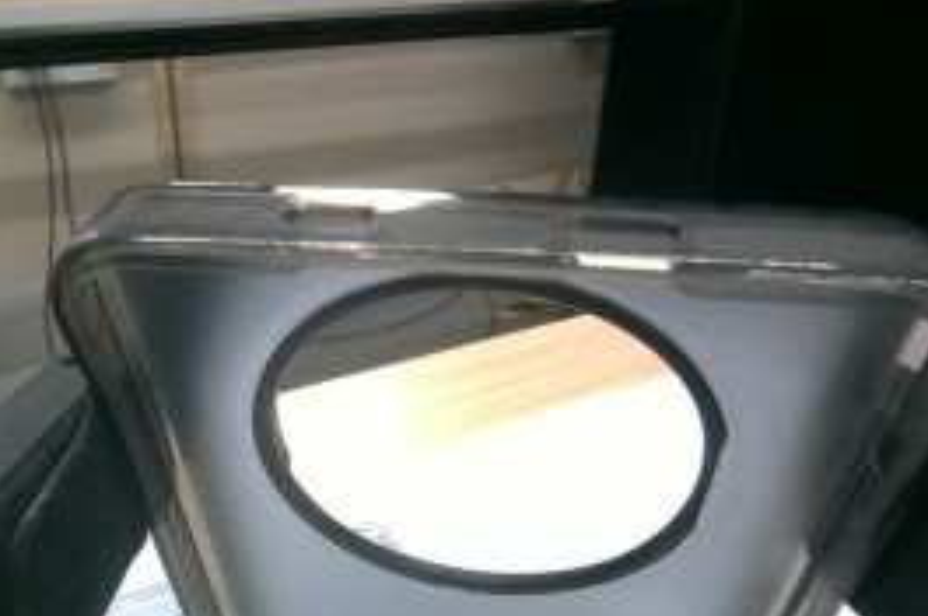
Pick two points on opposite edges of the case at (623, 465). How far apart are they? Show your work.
Real size ≈ 7.4 cm
Opposite edges: (138, 465), (919, 465)
Size in the image = 919 - 138 = 781 px
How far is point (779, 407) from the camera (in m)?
0.067
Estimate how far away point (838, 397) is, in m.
0.065
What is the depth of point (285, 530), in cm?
8.2
